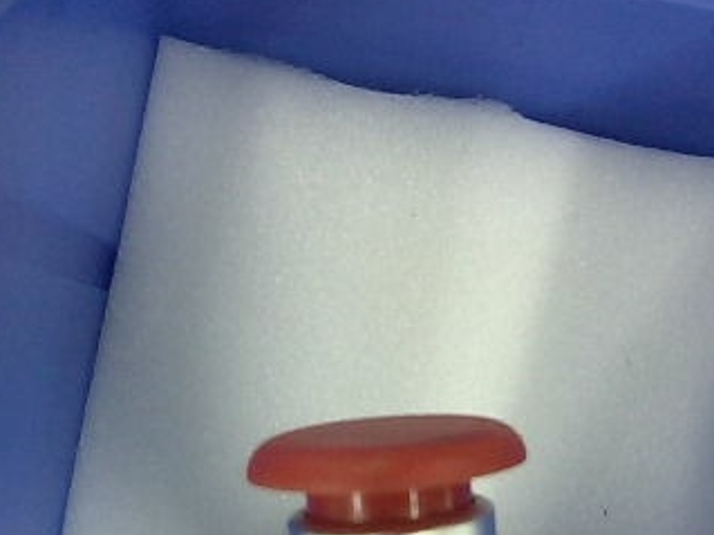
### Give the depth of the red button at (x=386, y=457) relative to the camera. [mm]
145 mm from the camera.

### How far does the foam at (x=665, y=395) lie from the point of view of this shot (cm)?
Somewhere near 24.4 cm.

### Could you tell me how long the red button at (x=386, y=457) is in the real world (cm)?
around 3.8 cm

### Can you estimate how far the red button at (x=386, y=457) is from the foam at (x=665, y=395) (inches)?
4.8 in

